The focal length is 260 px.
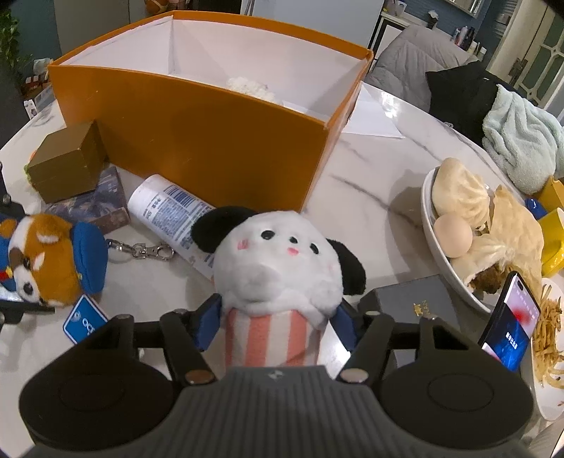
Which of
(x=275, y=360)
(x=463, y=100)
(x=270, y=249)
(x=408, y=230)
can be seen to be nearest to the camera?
(x=275, y=360)

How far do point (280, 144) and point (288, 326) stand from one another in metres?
0.095

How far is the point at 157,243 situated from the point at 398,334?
0.189 meters

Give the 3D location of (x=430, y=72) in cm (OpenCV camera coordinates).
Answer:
(45.6, -49.7, 58.1)

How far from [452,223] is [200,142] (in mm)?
222

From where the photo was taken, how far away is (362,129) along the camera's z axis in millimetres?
337

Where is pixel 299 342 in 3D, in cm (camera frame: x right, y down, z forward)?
(0.9, 4.7, 11.2)

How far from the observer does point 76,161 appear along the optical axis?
15.8 cm

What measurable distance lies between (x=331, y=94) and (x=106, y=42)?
29.9 cm

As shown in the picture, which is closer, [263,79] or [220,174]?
[220,174]

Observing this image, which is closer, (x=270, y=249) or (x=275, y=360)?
(x=275, y=360)

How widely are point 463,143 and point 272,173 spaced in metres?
0.465

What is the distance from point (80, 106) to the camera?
0.178 m

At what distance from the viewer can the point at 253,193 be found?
0.182 meters

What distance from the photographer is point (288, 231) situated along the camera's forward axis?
13.8cm

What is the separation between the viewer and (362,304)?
0.190 m

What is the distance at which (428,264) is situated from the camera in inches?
9.31

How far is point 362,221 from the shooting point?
25.0cm

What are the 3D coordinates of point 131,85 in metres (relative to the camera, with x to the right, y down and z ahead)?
(-0.103, -0.106, 0.140)

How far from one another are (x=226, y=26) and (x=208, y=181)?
0.253m

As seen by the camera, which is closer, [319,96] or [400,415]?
[400,415]

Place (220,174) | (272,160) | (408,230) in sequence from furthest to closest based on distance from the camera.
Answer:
(408,230) → (220,174) → (272,160)

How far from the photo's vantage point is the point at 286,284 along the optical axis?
0.117 meters
